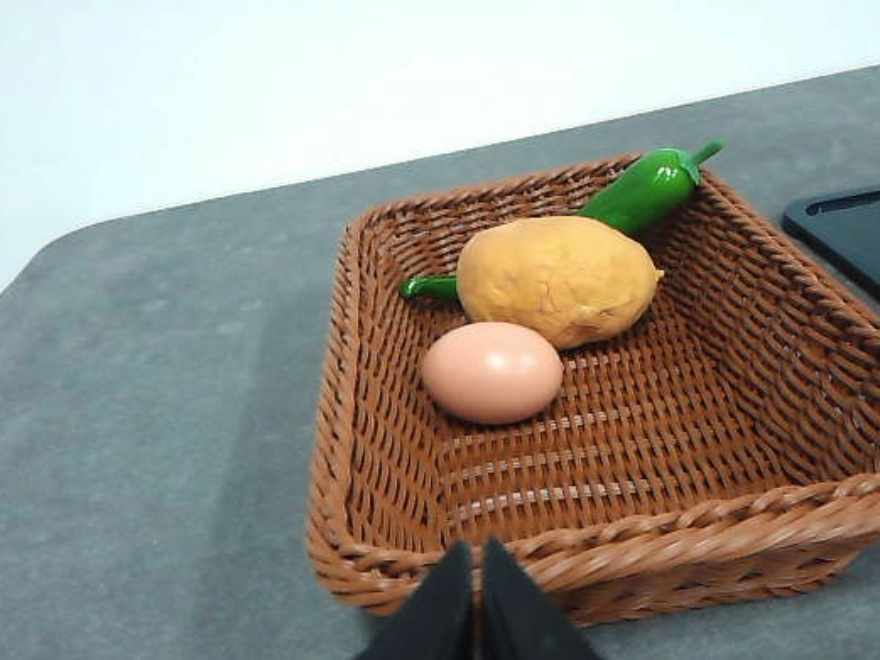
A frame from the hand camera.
**Is the egg near (494,372) small enough across to fit a 4 cm opening? (Y/N)**
N

**Which one's further back, the green pepper near (644,189) or the egg near (494,372)?**
green pepper

**Depth of the yellow-orange lumpy fruit near (558,275) from the viewer, in cm? Digits only.**
33.9

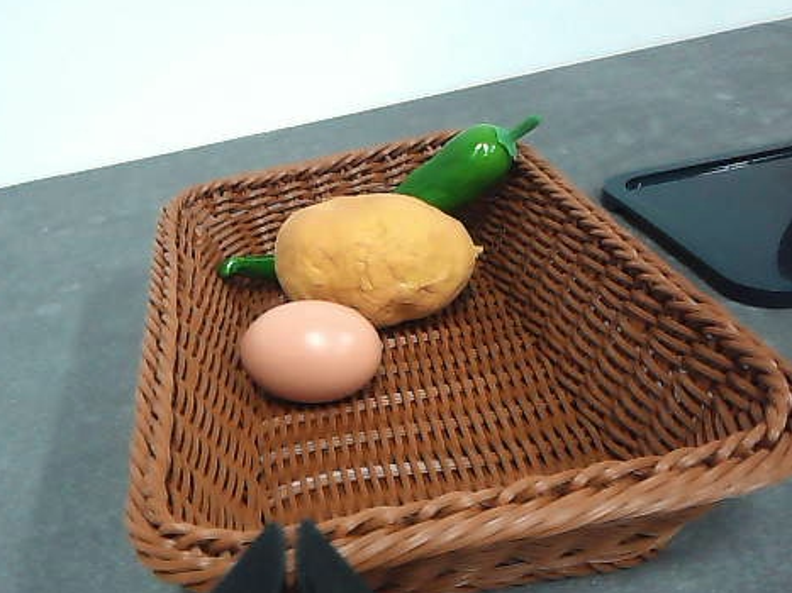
**Is the pale pink egg near (312,349) small enough across to fit a 10 cm opening? (Y/N)**
Y

**Depth of the lumpy orange-yellow fruit near (377,258) from the viewer, in cm? Digits only.**
33.9

